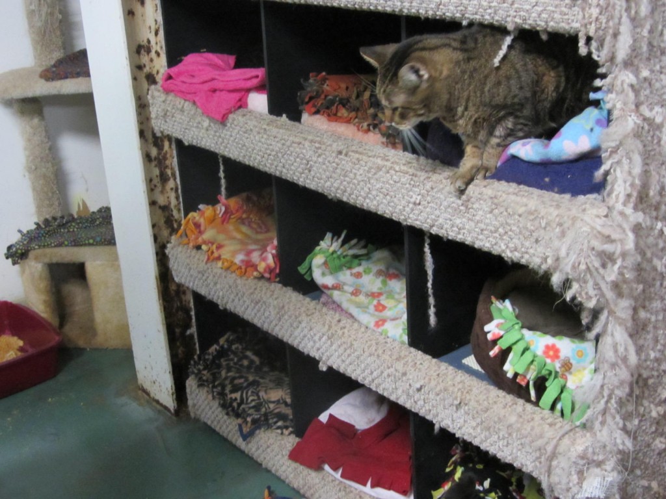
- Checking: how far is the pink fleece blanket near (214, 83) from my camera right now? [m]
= 2.72
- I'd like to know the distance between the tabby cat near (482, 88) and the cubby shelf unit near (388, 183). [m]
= 0.26
